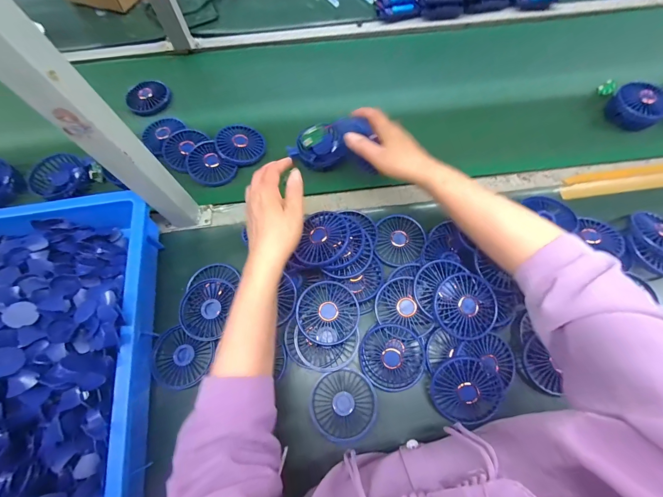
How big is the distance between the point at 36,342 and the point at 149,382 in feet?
0.43

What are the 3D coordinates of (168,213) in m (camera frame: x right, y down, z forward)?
(-0.245, -0.052, 0.467)

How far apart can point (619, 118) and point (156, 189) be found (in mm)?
783

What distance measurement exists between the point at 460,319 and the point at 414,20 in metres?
0.64

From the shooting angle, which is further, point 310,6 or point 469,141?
point 310,6

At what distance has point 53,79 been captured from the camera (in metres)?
0.27

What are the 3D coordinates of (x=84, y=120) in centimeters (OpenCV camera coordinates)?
(-24.1, -12.5, 30.6)

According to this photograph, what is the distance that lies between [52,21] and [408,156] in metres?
0.94

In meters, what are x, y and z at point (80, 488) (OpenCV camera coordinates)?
(-0.273, 0.263, 0.335)

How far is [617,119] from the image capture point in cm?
55.2

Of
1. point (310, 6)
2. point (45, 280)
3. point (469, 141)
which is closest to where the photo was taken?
point (45, 280)

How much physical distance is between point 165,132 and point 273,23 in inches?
14.38

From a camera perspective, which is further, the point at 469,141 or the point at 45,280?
the point at 469,141

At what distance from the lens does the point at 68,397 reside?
349 mm

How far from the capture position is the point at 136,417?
1.205ft

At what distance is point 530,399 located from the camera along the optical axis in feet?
1.33

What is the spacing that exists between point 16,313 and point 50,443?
15.3cm

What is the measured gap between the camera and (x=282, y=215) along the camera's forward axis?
0.35m

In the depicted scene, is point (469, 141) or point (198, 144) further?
point (469, 141)

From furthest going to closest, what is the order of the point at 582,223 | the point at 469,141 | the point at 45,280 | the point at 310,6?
the point at 310,6
the point at 469,141
the point at 582,223
the point at 45,280

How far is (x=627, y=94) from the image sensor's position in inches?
20.98

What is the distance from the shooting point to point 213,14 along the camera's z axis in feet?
2.35

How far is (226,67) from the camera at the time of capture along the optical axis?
2.272ft
